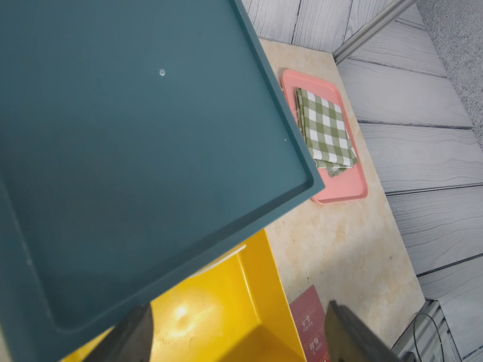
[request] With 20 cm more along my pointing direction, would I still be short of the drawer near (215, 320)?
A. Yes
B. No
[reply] B. No
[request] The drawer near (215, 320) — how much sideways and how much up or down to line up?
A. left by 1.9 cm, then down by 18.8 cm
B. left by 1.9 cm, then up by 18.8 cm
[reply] A. left by 1.9 cm, then down by 18.8 cm
